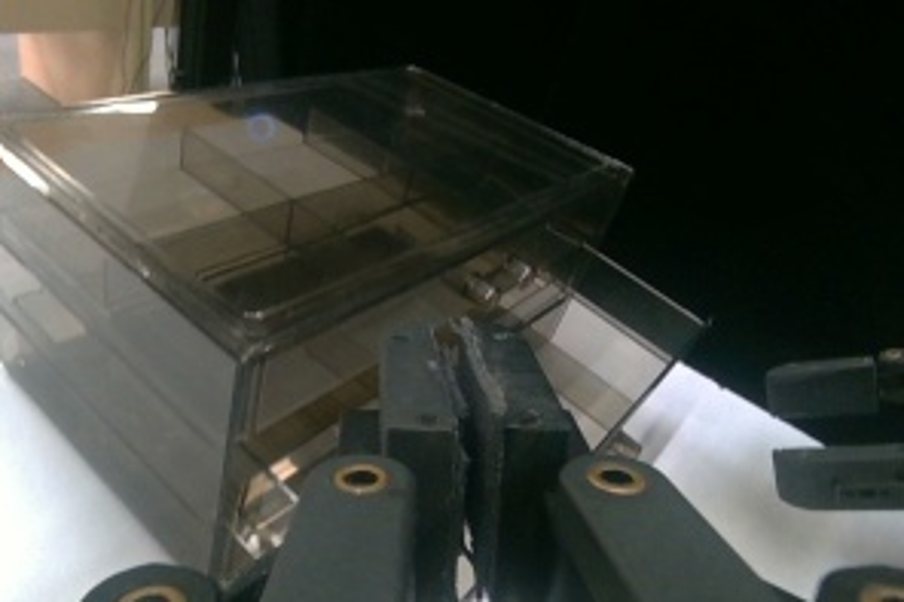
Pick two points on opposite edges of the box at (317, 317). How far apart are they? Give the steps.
Physical size ≈ 27.5 cm
Opposite edges: (4, 362), (627, 273)
Size in pixels = √((627 - 4)² + (362 - 273)²) = 629 px
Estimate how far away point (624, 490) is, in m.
0.070
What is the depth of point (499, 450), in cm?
7.9
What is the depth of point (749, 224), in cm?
69.2
